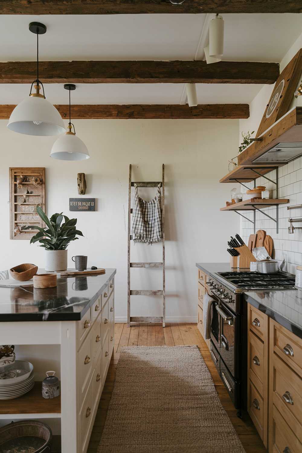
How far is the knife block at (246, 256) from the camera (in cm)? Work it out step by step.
Edge pixels: (244, 245), (249, 268)
True size ≈ 24.3 cm
Size in the image = √((249 − 244)² + (268 − 245)²) = 24 px
Focal length ≈ 310 px
Distance from the camera = focal length × true size ÷ size in the image = 310 × 24.3 ÷ 24 = 313.9 cm
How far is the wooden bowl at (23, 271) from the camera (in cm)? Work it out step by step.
Edge pixels: (10, 275), (37, 269)
True size ≈ 19.6 cm
Size in the image = √((37 − 10)² + (275 − 269)²) = 28 px
Distance from the camera = focal length × true size ÷ size in the image = 310 × 19.6 ÷ 28 = 217.0 cm
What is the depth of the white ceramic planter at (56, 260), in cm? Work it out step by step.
Edge pixels: (45, 260), (67, 260)
True size ≈ 17.6 cm
Size in the image = 67 − 45 = 22 px
Distance from the camera = focal length × true size ÷ size in the image = 310 × 17.6 ÷ 22 = 248.0 cm
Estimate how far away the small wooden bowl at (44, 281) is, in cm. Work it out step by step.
Edge pixels: (33, 282), (57, 280)
True size ≈ 15.4 cm
Size in the image = √((57 − 33)² + (282 − 280)²) = 24 px
Distance from the camera = focal length × true size ÷ size in the image = 310 × 15.4 ÷ 24 = 198.9 cm
